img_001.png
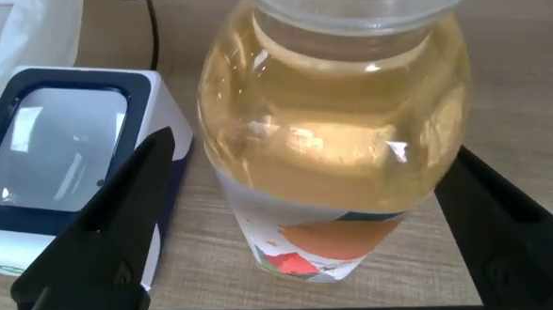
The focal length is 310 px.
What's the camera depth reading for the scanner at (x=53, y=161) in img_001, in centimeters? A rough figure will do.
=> 16 cm
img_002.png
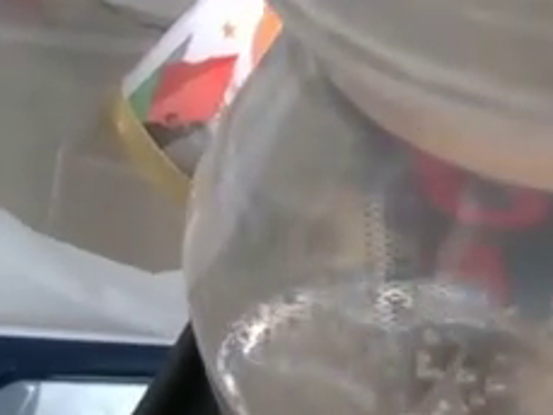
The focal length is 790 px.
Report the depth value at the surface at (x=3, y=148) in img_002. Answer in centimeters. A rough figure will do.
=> 31 cm
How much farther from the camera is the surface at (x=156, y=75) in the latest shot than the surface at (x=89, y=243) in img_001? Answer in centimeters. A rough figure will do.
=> 27 cm
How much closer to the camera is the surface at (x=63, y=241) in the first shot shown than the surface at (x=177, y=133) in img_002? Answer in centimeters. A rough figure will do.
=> 27 cm
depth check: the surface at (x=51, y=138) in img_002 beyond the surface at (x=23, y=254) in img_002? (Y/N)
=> Y
